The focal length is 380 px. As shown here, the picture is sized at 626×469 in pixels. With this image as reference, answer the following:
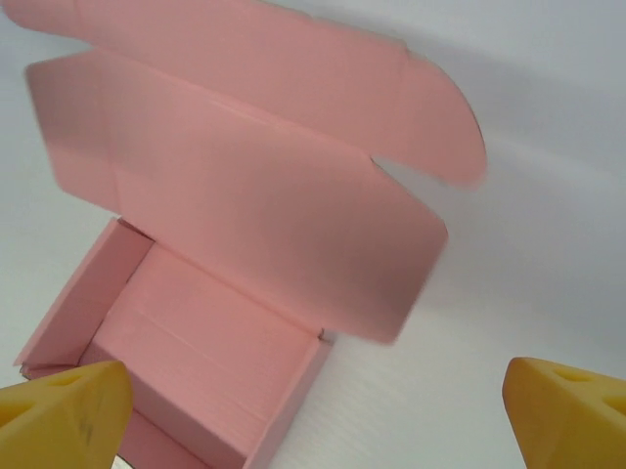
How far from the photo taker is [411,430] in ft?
0.692

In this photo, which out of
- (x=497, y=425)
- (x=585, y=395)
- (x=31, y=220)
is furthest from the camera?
(x=31, y=220)

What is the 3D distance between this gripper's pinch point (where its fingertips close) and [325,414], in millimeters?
146

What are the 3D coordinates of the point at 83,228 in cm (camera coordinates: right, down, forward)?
(-17.8, -0.4, 29.1)

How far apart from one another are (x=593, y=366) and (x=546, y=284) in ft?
0.157

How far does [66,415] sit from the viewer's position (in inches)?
2.83

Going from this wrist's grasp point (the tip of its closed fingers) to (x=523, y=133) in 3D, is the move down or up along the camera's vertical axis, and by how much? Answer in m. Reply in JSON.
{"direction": "up", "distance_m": 0.102}

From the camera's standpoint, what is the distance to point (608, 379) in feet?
0.255

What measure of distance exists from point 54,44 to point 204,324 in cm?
31.5

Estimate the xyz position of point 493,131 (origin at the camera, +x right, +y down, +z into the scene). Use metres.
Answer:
(0.119, -0.069, 0.253)

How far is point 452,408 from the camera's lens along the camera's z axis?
21.0cm

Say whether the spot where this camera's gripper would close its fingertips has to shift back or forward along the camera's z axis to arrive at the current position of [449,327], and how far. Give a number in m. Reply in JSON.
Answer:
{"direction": "forward", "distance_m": 0.129}

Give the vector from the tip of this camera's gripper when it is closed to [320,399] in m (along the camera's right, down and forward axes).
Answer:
(0.002, 0.062, 0.131)

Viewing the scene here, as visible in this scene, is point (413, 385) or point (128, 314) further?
point (128, 314)

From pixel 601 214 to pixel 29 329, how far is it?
389mm

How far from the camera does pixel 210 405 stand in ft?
0.771

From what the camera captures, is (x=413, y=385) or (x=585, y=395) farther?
(x=413, y=385)

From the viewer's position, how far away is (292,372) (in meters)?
0.231

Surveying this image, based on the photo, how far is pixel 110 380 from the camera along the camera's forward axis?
86 millimetres

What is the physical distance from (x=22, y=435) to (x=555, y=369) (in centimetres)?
10.2

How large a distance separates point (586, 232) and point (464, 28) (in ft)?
0.555

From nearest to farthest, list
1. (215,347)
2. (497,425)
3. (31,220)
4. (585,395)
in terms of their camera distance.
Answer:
(585,395), (497,425), (215,347), (31,220)

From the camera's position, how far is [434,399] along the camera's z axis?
0.213 meters

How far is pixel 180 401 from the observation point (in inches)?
9.40

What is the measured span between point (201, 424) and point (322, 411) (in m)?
0.076

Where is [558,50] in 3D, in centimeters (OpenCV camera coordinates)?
(16.8, -12.7, 26.2)
